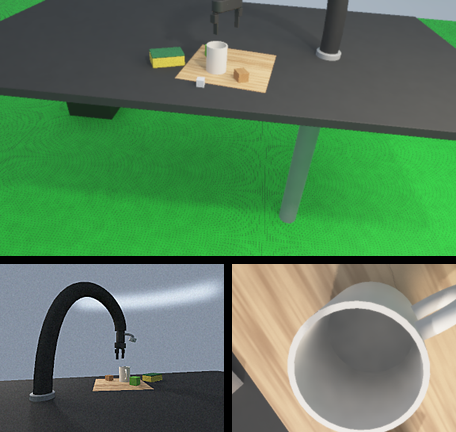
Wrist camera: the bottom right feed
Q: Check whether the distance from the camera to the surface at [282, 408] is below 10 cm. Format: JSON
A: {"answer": false}
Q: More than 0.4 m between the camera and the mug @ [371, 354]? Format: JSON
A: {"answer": false}
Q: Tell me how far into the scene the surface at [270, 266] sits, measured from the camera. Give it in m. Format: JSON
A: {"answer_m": 0.237}
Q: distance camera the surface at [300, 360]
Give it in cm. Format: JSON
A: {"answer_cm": 17.0}
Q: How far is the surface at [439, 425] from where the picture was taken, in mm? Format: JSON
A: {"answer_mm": 251}
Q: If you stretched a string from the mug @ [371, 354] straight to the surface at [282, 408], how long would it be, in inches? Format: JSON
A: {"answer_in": 3.2}
